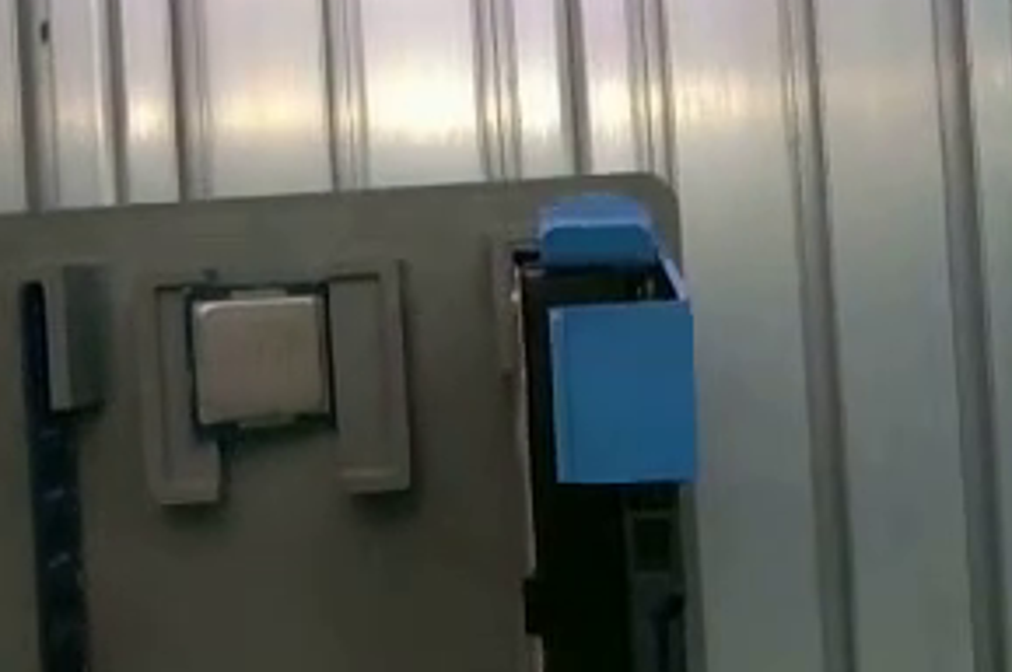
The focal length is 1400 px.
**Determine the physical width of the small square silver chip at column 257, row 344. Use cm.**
3.1 centimeters.

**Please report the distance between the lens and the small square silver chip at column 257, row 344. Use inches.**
13.5 inches.

